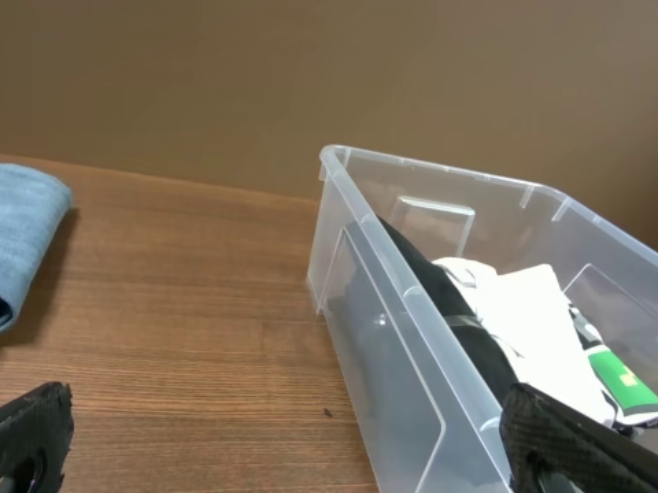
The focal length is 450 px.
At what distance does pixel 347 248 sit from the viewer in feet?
1.140

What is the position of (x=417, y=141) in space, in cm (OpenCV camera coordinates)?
(11.9, -14.3, 61.9)

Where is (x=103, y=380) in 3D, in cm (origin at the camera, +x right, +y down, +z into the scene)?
(-15.2, 9.0, 28.6)

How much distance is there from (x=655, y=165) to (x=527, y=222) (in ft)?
1.227

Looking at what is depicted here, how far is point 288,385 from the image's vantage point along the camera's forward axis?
1.087 ft

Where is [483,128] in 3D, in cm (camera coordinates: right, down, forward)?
(20.9, -16.2, 62.8)

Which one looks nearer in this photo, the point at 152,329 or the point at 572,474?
the point at 572,474

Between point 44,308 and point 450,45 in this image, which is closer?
point 44,308

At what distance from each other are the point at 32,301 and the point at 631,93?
0.761 m

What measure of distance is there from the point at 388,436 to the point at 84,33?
499 millimetres

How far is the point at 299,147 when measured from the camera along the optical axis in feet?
1.925

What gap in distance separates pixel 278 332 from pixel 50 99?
1.278 feet

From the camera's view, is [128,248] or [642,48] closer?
[128,248]

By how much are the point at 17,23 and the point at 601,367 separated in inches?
25.63

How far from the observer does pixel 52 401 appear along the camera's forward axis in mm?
83

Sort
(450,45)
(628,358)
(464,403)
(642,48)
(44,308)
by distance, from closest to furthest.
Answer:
(464,403) → (44,308) → (628,358) → (450,45) → (642,48)

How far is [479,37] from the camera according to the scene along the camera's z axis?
55.7 centimetres

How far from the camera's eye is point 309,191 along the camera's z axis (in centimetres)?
62.5

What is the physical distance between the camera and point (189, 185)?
572mm

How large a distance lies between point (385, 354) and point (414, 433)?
0.050 m

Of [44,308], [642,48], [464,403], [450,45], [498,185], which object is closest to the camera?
[464,403]

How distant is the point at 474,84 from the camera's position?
1.936 ft

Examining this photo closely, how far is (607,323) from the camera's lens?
0.417 meters

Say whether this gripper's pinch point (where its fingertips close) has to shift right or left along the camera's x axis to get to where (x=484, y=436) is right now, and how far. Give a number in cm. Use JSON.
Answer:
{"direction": "right", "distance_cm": 6.6}

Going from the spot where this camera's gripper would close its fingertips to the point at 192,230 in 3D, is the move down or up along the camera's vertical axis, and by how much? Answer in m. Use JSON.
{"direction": "up", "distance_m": 0.051}

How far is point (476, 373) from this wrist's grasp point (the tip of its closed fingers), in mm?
120

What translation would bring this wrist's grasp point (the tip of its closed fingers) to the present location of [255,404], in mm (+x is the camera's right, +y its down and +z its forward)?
(-42, 77, 213)
